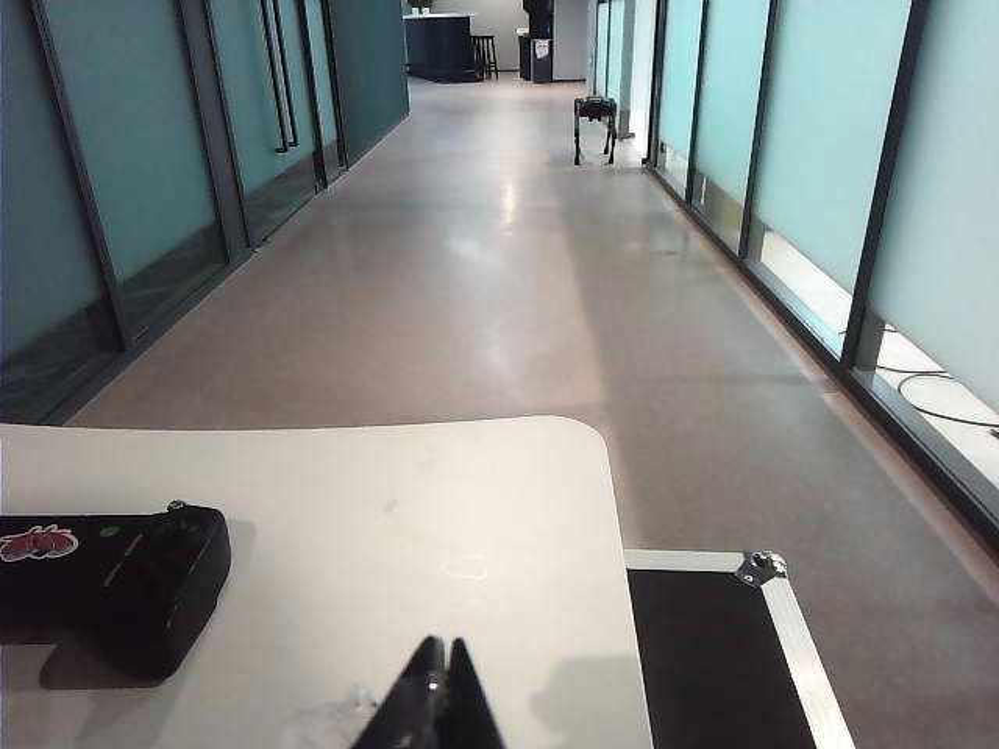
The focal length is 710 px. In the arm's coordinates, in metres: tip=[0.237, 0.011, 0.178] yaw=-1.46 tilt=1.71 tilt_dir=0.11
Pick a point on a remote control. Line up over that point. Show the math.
Remote control: pixel (117, 582)
Where the gripper would land: below the picture
Error right in the picture ~ -0.220 m
Error up in the picture ~ 0.245 m
Picture right, in the arm's axes = (cos(yaw), sin(yaw)) = (cos(-1.46), sin(-1.46)) = (0.111, -0.994)
Picture up, in the arm's axes = (-sin(yaw), cos(yaw)) = (0.994, 0.111)
Move = error right * picture right + error up * picture up = -0.220 * (0.111, -0.994) + 0.245 * (0.994, 0.111) = (0.219, 0.246) m
New position = tip + move = (0.237, 0.011) + (0.219, 0.246) = (0.456, 0.257) m
Length of the move = sqrt(0.219**2 + 0.246**2) = 0.329 m
Lined up to begin with (within 0.02 m)? 0.329 >= 0.02, so no
